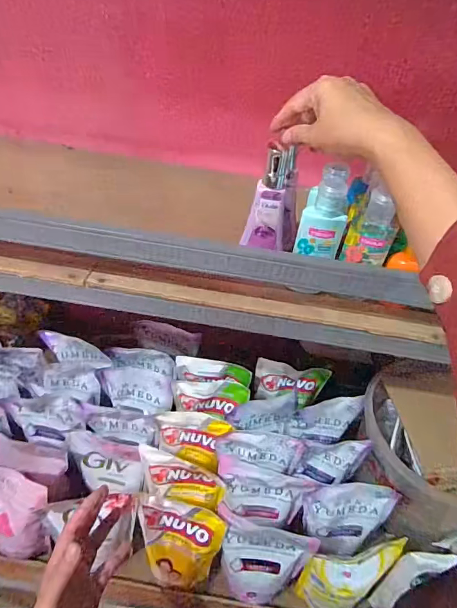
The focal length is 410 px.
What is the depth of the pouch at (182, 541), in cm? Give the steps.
Edges: (182, 502), (182, 589)
Physical span ≈ 12.0 cm
Span in the image = 589 - 502 = 87 px
Distance from the camera = focal length × physical span / span in the image = 410 × 12.0 / 87 = 56.6 cm
